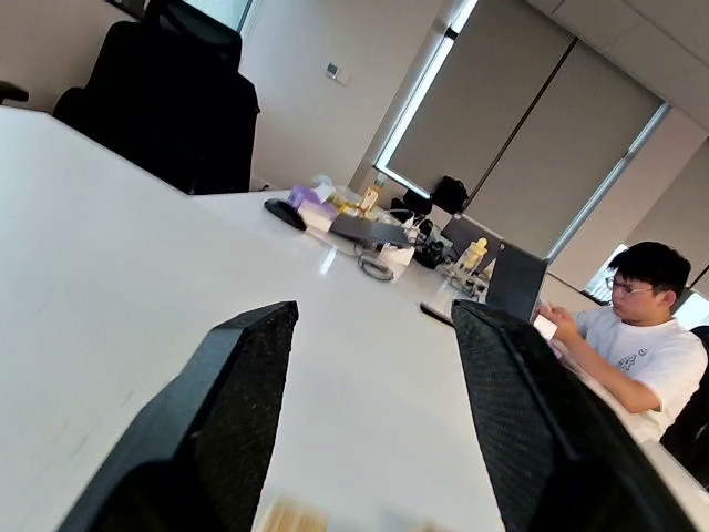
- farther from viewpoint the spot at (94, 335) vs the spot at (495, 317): the spot at (94, 335)
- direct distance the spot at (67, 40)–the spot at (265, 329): 59.1 inches
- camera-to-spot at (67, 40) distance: 39.7 inches
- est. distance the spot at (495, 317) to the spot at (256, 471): 2.5 inches
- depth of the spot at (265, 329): 3.1 inches
